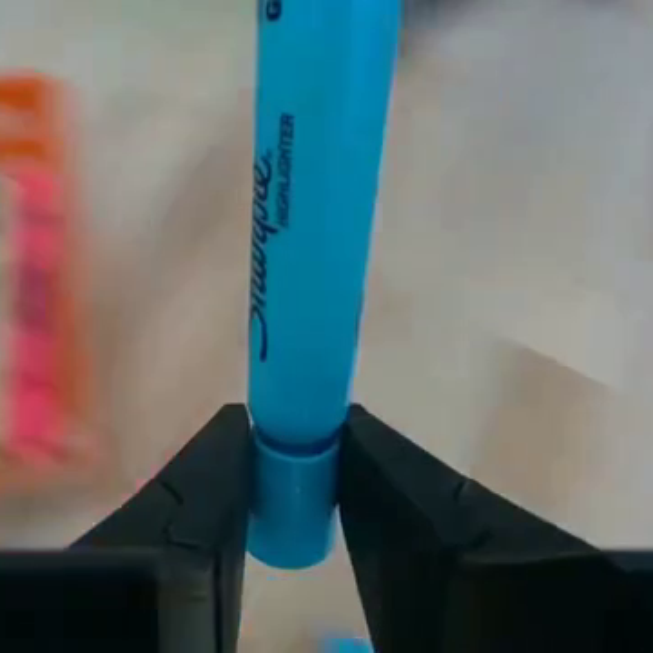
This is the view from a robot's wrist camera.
Q: My hand camera: how far up or down to the blue marker at pixel column 305, row 254 from my aim? Tell me briefly.
A: A correction of 0.038 m up.
Q: What's the depth of the blue marker at pixel column 305, row 254 in this frame? Tell me briefly.
A: The blue marker at pixel column 305, row 254 sits about 0.079 m away.
